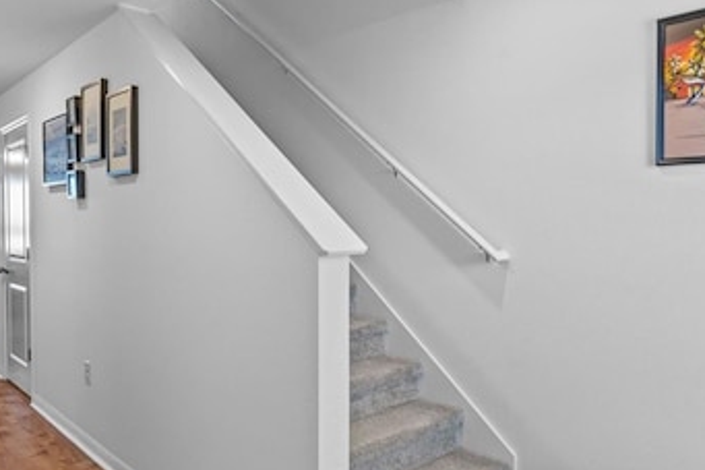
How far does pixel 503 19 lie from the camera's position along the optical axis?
2.51 metres

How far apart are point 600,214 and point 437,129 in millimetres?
879

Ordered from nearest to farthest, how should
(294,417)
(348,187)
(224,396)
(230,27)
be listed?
(294,417)
(224,396)
(348,187)
(230,27)

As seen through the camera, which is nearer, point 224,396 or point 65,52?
point 224,396

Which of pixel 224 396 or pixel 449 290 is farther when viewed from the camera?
pixel 449 290

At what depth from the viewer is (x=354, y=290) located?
332 centimetres

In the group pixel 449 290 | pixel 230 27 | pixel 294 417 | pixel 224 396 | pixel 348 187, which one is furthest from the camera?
pixel 230 27

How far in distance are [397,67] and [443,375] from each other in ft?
4.83

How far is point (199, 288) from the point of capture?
8.03 feet

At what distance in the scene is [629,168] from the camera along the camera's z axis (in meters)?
2.13

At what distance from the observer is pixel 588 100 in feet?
7.31

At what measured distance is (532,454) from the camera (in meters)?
2.47

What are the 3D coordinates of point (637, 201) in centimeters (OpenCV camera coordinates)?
(101, -12, 211)

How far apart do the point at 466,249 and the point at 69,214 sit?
2.31 meters

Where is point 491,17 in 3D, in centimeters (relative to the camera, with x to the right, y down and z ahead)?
(59, -91, 256)

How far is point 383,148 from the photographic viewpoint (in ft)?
9.98

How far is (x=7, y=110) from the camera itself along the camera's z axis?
4.82 m

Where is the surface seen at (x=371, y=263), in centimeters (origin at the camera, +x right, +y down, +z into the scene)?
(10, 15, 316)

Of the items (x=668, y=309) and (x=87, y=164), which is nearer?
(x=668, y=309)

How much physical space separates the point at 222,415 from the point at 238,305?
1.40 ft

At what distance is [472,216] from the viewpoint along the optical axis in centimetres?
265

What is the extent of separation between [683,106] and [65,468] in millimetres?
3207

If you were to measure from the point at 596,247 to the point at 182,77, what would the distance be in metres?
1.78
